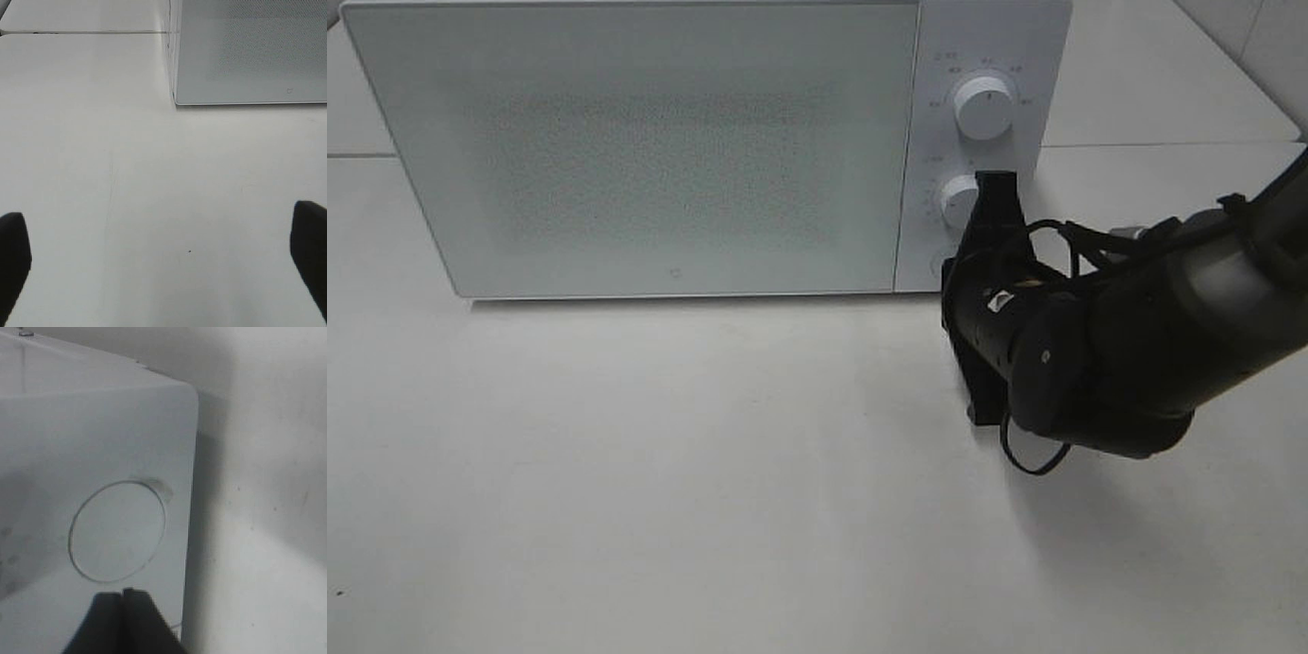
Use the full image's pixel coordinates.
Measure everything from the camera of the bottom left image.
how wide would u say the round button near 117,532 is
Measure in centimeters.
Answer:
About 3.6 centimeters.
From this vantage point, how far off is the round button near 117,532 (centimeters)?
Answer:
About 15.2 centimeters.
